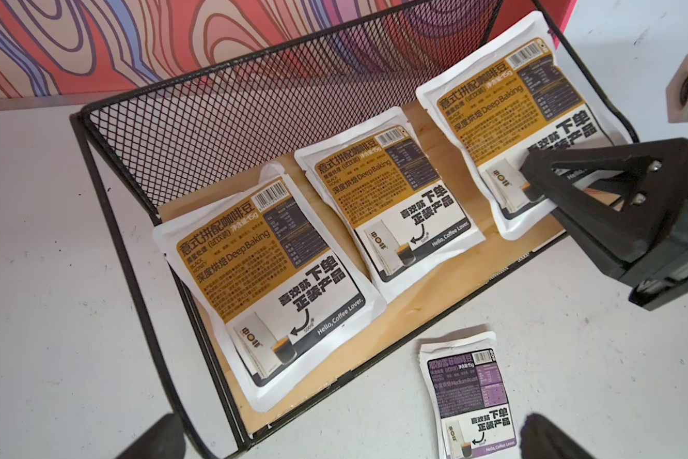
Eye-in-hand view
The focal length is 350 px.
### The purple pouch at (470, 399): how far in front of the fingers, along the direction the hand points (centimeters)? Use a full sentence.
The along-axis distance from the fingertips to the purple pouch at (470, 399) works out to 19.5 centimeters.

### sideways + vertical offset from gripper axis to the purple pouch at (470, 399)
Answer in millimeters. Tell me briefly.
Go 130 millimeters right and 223 millimeters down.

